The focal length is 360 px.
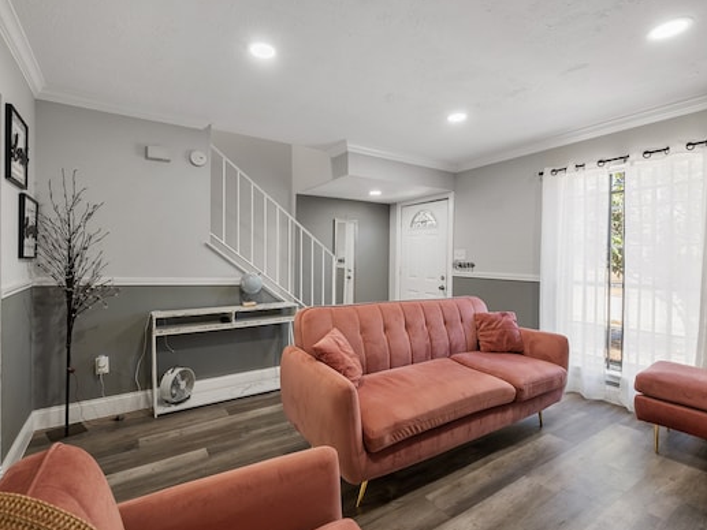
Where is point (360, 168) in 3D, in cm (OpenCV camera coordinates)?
(7, -104, 392)

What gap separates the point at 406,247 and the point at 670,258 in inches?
125

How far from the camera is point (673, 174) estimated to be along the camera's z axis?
2867 mm

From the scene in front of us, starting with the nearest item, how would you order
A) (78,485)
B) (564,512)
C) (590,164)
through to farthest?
(78,485) → (564,512) → (590,164)

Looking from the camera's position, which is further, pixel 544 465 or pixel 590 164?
pixel 590 164

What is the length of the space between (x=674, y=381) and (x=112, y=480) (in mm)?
3454

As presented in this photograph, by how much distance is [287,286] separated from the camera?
4504mm

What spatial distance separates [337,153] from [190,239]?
1785 mm

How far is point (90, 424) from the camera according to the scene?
276 cm

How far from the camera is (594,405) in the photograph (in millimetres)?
3213

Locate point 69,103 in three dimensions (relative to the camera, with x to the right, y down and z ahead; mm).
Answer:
(-2148, -1226, 2712)

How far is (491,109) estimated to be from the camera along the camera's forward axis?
2.98 metres

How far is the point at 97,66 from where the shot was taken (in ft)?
7.59

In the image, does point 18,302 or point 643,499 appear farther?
point 18,302

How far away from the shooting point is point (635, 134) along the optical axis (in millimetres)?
3120

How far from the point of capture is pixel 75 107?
9.00ft

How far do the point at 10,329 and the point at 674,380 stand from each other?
4.12 m

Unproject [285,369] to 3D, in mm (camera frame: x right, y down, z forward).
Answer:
(-442, 675, 2356)

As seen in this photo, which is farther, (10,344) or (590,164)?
(590,164)

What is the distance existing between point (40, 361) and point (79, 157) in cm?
155

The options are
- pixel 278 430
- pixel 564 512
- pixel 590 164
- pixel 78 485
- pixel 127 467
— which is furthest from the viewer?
pixel 590 164

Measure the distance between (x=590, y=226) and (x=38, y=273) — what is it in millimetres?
4549

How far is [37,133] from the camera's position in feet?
8.64
